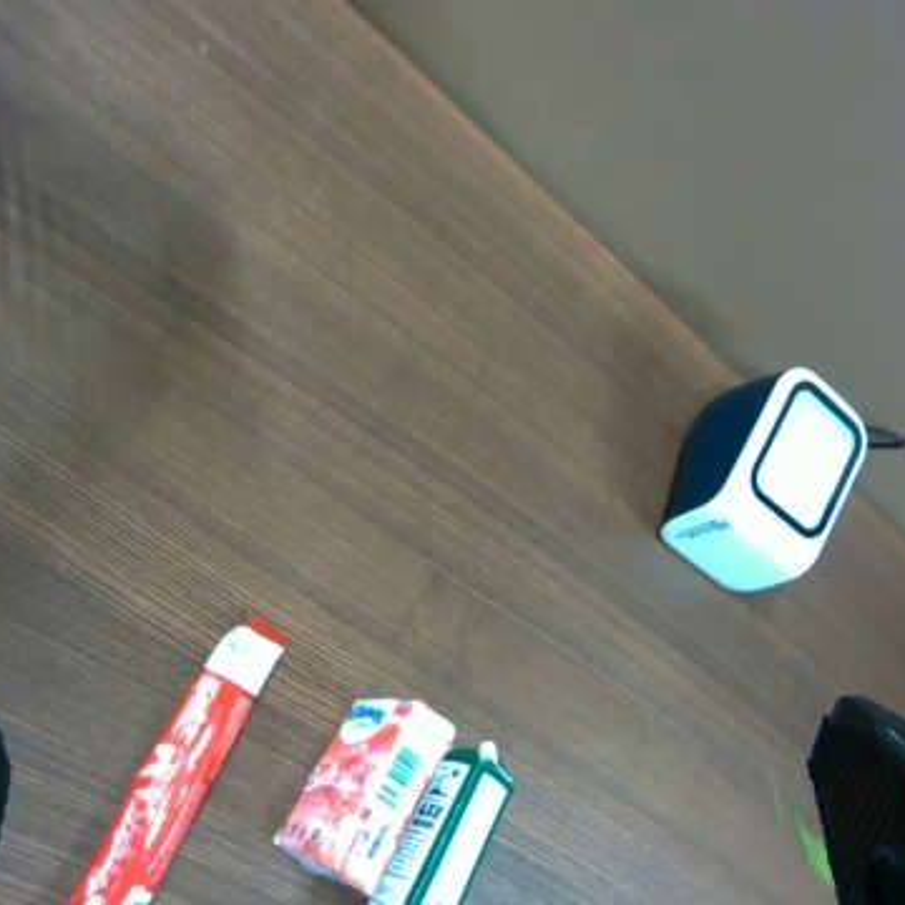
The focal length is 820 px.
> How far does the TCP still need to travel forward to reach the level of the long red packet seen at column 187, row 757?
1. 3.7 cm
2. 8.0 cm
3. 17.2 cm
3. 17.2 cm
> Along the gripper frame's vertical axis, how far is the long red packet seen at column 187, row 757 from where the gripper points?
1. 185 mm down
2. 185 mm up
1. 185 mm down
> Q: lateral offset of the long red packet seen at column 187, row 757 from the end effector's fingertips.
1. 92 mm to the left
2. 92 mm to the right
1. 92 mm to the left
